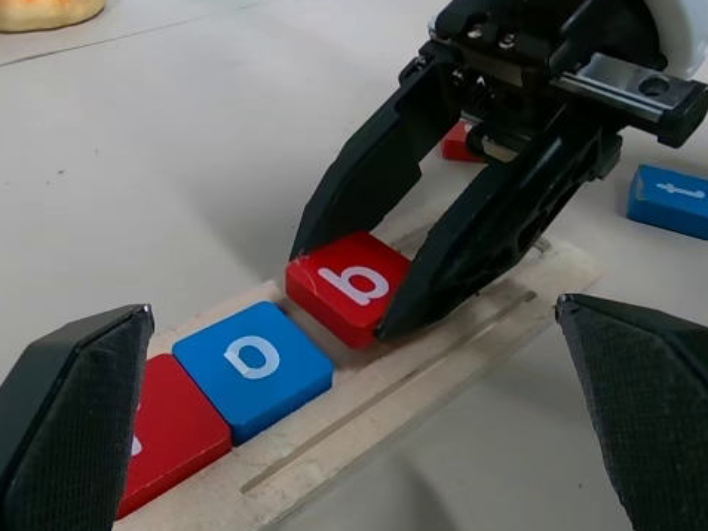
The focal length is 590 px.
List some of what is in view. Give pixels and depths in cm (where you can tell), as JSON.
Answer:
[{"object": "small red square block", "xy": [460, 143]}, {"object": "long pale wooden tray", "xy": [426, 378], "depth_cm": 15.8}]

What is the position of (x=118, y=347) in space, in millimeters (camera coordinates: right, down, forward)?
(-36, 12, 85)

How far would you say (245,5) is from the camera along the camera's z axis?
39.8 cm

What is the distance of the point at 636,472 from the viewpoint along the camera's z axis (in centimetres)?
8.3

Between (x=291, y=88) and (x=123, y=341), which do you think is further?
(x=291, y=88)

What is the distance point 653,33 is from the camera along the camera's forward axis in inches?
6.37

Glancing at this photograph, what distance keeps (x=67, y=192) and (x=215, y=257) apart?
2.79 inches

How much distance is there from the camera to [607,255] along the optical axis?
0.213m

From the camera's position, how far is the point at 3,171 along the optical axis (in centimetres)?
22.1

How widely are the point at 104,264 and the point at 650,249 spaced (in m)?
0.192

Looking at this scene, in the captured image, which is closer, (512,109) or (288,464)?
(288,464)

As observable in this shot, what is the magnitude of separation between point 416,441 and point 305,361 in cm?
3.4

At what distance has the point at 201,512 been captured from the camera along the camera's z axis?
12.2 cm

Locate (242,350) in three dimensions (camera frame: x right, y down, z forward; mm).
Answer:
(-29, 22, 149)

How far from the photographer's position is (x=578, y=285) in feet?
0.640

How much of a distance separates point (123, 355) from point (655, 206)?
20.6 cm

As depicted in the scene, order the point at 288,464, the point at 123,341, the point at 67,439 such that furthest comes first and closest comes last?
the point at 288,464, the point at 123,341, the point at 67,439

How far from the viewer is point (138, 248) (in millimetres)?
192
